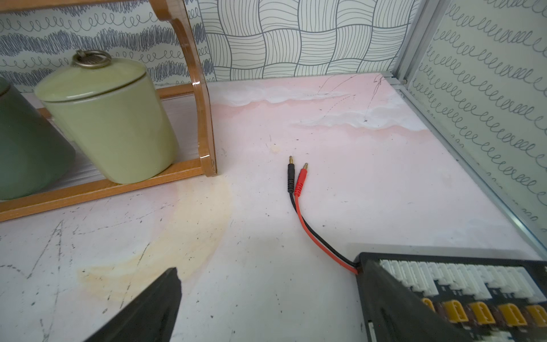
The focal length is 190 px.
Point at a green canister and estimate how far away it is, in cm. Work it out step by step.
Position in the image: (99, 97)
Edges: (78, 145), (153, 84)
Size in pixels = sqrt((153 - 78)^2 + (145 - 84)^2) = 97 px
Physical size: about 7.8 cm
Distance from the camera = focal length * physical size / size in pixels = 190 * 7.8 / 97 = 15.3 cm
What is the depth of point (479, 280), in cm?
13.8
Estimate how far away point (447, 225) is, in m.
0.182
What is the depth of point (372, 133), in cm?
26.7
